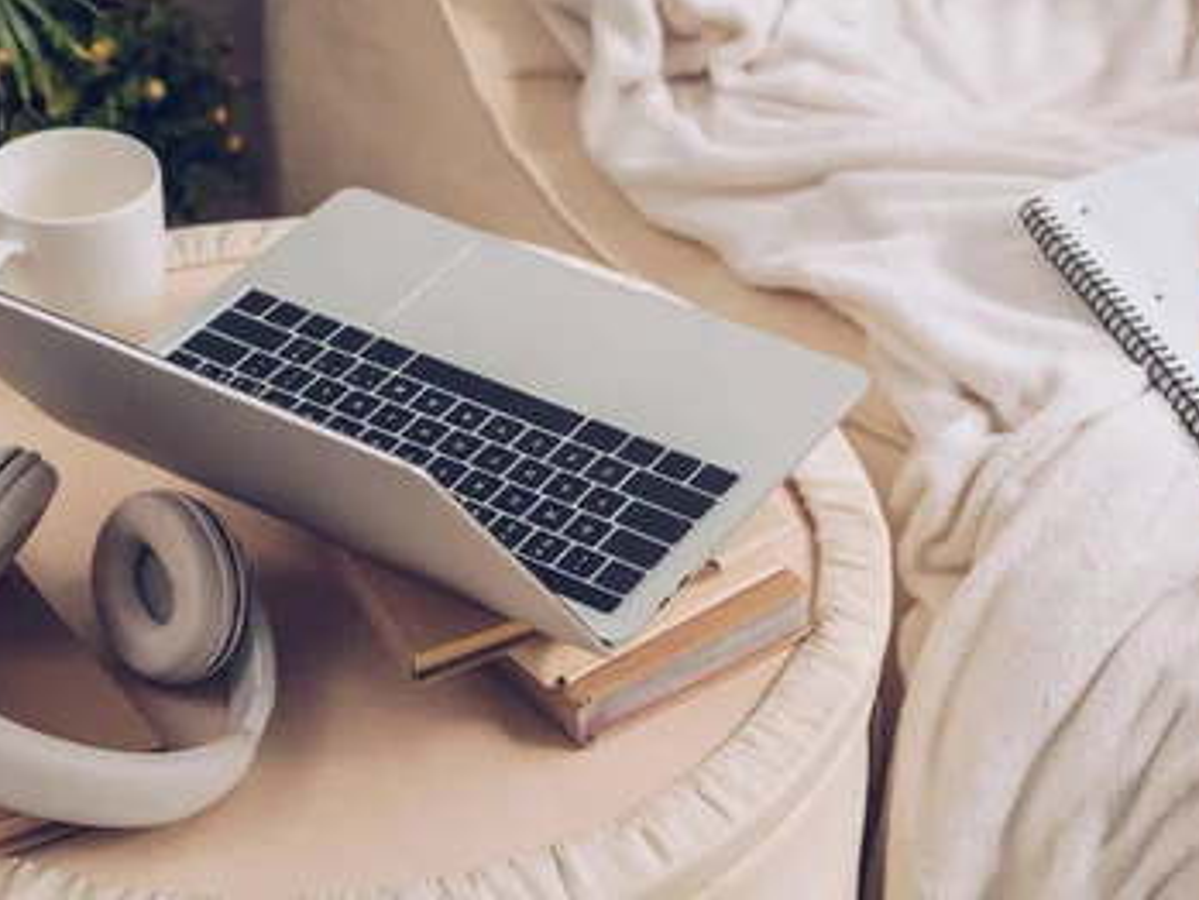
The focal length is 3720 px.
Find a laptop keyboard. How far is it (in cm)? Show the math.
Location: (472, 441)
Endpoints: (211, 324), (678, 537)
Apparent size = sqrt((678 - 211)^2 + (537 - 324)^2) = 513 px
Real size: about 19.4 cm
Depth = focal length * real size / apparent size = 3720 * 19.4 / 513 = 140.7 cm
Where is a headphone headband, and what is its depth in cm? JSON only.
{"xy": [15, 743], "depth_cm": 126.3}
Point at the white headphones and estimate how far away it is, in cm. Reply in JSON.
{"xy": [139, 616], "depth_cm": 133.9}
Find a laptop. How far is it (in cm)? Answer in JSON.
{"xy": [431, 407], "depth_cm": 142.6}
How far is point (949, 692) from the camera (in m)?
1.539
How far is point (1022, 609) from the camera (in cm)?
152.4
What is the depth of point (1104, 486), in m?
1.542
